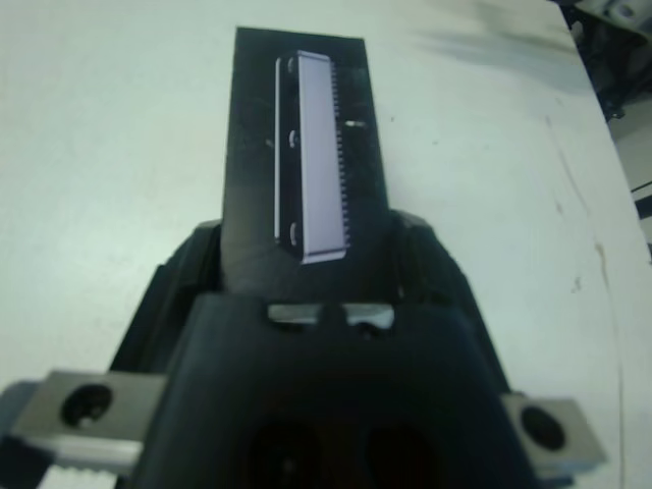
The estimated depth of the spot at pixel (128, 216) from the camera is 15.6 centimetres.
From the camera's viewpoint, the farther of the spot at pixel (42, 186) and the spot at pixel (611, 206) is the spot at pixel (611, 206).
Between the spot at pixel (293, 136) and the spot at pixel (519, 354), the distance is 15.2 centimetres.
